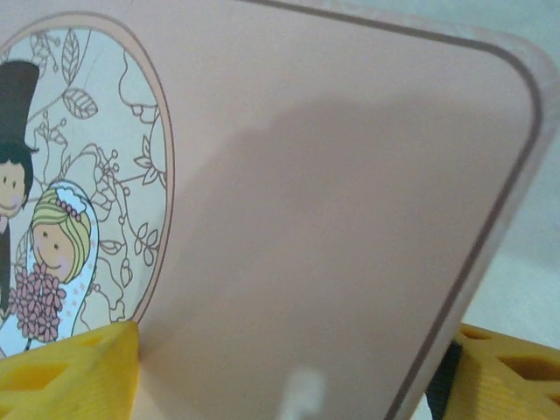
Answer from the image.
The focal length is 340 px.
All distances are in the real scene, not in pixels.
point (487, 334) to point (42, 335) straight line: 13 cm
camera proximity point (42, 335) vs point (487, 334): Point (487, 334)
point (103, 170) z-depth: 10 cm
estimated 3D distance, point (214, 320) to point (177, 247): 2 cm
point (150, 294) camera distance: 9 cm
point (214, 320) camera depth: 9 cm
point (150, 294)–point (337, 107) distance: 7 cm
distance from camera to point (177, 247): 9 cm
